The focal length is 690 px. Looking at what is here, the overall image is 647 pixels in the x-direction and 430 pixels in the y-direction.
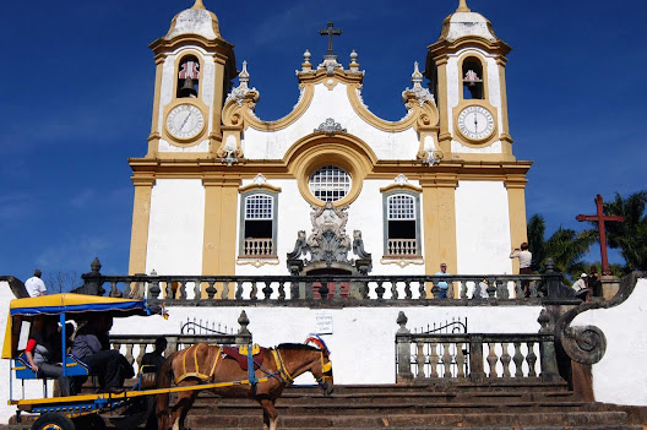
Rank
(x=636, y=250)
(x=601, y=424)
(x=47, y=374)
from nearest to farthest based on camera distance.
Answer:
(x=47, y=374), (x=601, y=424), (x=636, y=250)

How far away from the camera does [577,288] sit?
1821cm

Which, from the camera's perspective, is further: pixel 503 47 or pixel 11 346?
pixel 503 47

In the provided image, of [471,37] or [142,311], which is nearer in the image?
[142,311]

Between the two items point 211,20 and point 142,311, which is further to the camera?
point 211,20

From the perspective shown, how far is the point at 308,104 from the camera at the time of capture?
901 inches

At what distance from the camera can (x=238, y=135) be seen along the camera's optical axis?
2239cm

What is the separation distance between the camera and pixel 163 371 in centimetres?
831

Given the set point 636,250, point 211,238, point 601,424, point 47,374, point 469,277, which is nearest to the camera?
point 47,374

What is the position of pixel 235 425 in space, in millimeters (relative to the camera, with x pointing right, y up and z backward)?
(-1227, -2953, -9656)

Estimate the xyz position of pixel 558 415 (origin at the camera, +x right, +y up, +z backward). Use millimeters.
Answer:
(3340, -2860, -9749)

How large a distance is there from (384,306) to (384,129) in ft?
30.4

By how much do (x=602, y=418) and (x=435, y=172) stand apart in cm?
1275

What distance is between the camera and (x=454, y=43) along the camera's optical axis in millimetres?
23641

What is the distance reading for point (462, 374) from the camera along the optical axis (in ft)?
38.9

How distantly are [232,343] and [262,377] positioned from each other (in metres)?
3.75

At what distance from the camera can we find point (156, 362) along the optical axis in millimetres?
8589

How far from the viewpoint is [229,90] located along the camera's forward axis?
83.5 ft

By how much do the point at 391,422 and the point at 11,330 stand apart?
5086 mm

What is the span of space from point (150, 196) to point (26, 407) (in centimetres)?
1430

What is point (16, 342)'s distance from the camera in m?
8.15

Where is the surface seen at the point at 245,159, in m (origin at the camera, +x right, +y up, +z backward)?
(-2.45, 1.73, -21.86)

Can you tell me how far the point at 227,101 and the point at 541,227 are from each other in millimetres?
18518
